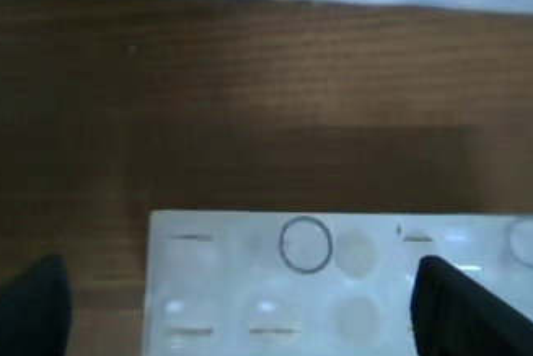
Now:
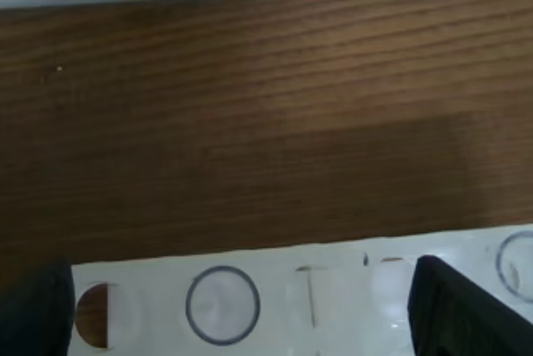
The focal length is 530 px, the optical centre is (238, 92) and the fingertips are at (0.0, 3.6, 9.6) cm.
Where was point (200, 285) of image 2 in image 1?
[290, 228]
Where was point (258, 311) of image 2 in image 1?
[331, 250]
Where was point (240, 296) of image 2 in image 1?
[318, 239]
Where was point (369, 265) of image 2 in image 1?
[401, 233]
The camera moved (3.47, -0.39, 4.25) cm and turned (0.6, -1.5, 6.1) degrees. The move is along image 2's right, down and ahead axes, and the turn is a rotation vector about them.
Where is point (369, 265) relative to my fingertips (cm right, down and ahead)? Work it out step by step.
Same point in image 1: (401, 233)
Lens distortion: small
Without the rotation = (401, 233) rotated by (-0.6, 1.5, -6.1) degrees = (431, 221)
Parallax in x = 431 - 369 = 62 px
Pixels from centre = 431 - 238 = 193 px
Depth = (focal length · move right - pixels from centre · move ahead) / parallax = (530 · 3.47 - 193 · 4.25) / 62 = (1839.1 - 820.25) / 62 = 1018.85 / 62 = 16.4 cm
Right of the camera = (x - centre x) · depth / focal length = (369 - 238) · 16.4 / 530 = 4.1 cm
Down from the camera = (y - centre y) · depth / focal length = (265 - 92) · 16.4 / 530 = 5.4 cm
From the fingertips = (right, down, depth) - fingertips = (4.1, 5.4, 16.4) - (0.0, 3.6, 9.6) = (4.1, 1.8, 6.8) cm
Between the fingers? no
